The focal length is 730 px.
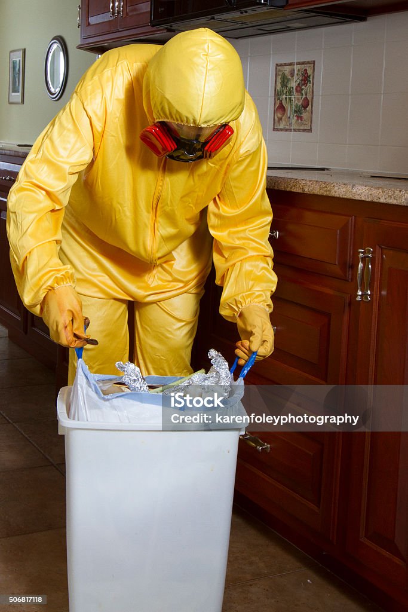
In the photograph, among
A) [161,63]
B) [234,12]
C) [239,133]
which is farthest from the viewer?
[234,12]

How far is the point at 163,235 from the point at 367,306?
0.50 meters

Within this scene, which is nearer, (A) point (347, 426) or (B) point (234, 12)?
(A) point (347, 426)

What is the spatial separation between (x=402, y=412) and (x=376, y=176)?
35.2 inches

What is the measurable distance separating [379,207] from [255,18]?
46.3 inches

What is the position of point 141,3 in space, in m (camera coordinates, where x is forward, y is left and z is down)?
(2.86, 0.24, -1.19)

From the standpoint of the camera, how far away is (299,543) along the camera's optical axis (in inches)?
77.2

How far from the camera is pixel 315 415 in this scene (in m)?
1.81

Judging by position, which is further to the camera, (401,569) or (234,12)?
(234,12)

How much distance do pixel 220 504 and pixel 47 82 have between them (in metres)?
3.88

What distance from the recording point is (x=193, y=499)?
1.38 meters

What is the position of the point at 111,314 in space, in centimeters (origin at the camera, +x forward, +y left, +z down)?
(186, 24, 2)

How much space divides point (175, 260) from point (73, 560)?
783 millimetres

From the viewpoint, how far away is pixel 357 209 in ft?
5.34

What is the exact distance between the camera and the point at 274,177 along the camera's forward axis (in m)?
1.86

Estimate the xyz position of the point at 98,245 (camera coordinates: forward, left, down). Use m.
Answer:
(1.81, 0.26, -0.15)

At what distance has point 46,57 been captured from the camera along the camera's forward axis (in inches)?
184

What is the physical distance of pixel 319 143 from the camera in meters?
2.60

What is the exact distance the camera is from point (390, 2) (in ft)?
7.29

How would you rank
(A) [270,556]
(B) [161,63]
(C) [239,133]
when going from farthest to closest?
1. (A) [270,556]
2. (C) [239,133]
3. (B) [161,63]

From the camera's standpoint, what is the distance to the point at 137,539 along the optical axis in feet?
4.49

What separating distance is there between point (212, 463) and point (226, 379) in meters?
0.17

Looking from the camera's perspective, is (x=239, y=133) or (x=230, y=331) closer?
(x=239, y=133)
